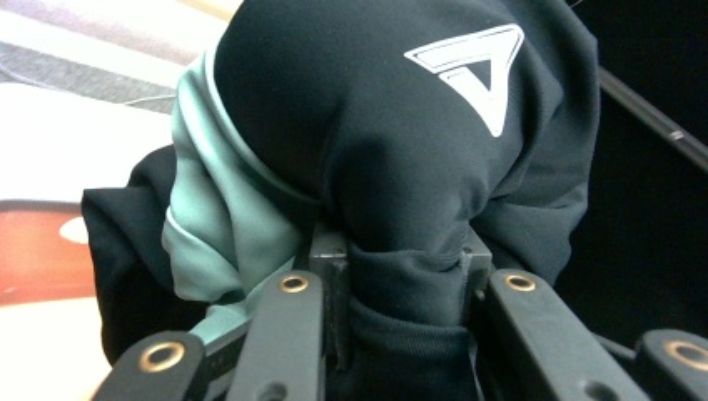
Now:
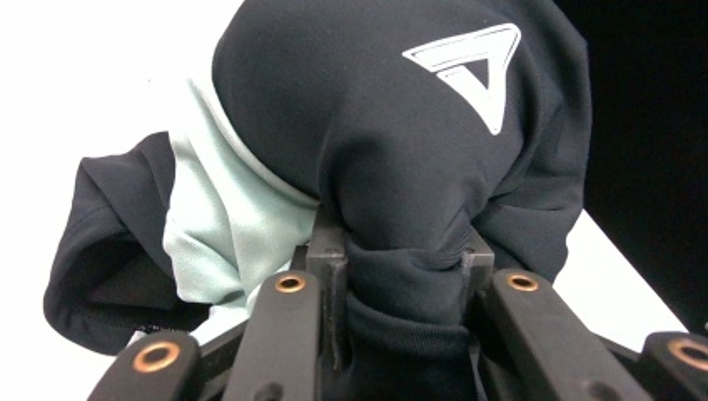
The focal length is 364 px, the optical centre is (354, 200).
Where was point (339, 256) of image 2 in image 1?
moved
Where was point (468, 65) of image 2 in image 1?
moved
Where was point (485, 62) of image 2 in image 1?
moved
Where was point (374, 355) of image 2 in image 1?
on the gripper
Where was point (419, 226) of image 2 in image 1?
moved
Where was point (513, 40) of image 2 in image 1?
moved
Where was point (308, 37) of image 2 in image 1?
moved
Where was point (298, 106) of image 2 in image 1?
moved
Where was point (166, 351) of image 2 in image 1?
on the gripper
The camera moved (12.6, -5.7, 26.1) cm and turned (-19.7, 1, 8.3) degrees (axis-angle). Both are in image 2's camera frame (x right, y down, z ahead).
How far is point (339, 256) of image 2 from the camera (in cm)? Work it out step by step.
Same point in image 1: it moved, so can't triangulate
Estimated depth: about 7.9 cm
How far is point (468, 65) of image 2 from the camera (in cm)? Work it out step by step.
Same point in image 1: it moved, so can't triangulate
Estimated depth: about 8.0 cm
